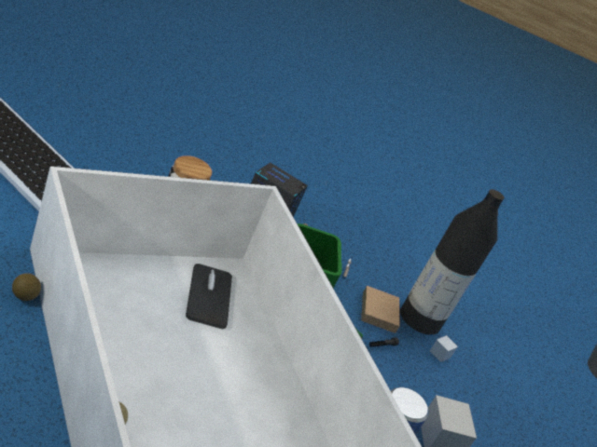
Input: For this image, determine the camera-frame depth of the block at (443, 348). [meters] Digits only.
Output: 1.54
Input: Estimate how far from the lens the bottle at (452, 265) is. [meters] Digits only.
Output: 1.51
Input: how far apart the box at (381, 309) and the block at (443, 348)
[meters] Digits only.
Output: 0.14
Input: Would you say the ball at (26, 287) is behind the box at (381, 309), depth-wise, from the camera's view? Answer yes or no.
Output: No.
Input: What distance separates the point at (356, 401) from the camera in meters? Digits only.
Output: 1.22
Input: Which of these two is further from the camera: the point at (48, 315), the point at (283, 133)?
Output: point at (283, 133)
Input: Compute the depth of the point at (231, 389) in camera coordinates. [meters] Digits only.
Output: 1.29
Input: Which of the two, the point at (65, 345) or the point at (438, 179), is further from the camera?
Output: point at (438, 179)
